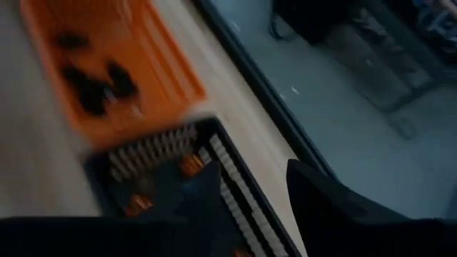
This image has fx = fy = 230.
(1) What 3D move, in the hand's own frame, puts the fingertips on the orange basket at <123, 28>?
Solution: 0.138 m left, 0.073 m up, 0.202 m forward
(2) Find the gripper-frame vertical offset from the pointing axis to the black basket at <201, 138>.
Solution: 0.031 m down
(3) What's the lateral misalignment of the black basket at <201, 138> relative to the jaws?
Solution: 0.039 m left
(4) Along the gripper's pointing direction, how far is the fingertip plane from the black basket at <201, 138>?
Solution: 0.113 m
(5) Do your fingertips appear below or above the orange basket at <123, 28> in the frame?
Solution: below
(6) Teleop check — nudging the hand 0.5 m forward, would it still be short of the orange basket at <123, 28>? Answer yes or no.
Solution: no
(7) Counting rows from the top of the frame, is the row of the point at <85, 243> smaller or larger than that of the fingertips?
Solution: larger
